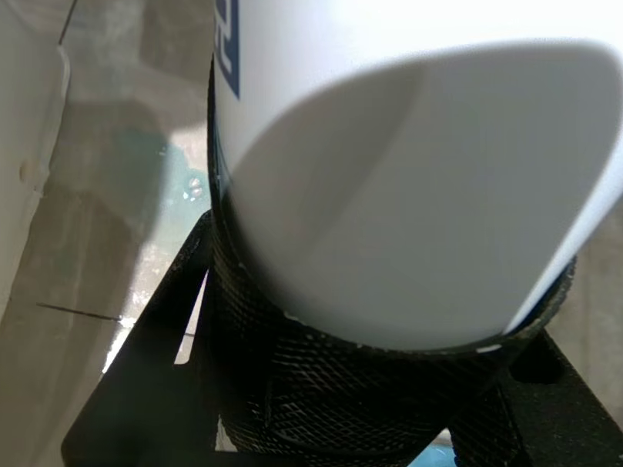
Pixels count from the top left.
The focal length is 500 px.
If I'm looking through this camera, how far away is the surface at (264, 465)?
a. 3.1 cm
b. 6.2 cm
b. 6.2 cm
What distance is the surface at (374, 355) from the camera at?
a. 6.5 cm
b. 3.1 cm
a. 6.5 cm
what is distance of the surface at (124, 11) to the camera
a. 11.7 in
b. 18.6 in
b. 18.6 in
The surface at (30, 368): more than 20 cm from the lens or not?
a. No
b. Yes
b. Yes
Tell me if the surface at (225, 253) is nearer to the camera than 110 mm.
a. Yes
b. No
a. Yes
